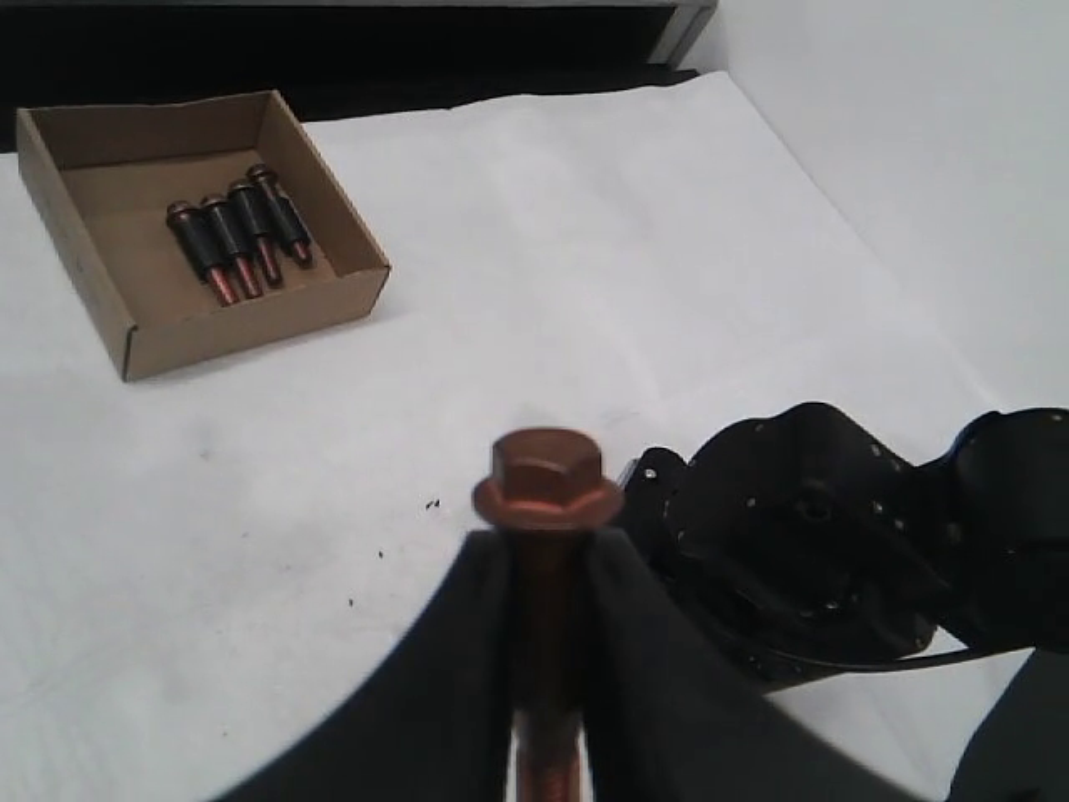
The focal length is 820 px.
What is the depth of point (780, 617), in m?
0.301
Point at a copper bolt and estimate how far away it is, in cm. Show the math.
Location: (547, 497)
Edge pixels: (514, 726), (557, 430)
Apparent size = √((557 - 514)² + (726 - 430)²) = 299 px
True size ≈ 3.9 cm
Depth = focal length × true size / apparent size = 820 × 3.9 / 299 = 10.7 cm
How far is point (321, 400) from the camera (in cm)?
48.1
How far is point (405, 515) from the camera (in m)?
0.464
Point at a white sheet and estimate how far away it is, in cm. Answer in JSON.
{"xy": [625, 268], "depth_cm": 66.8}
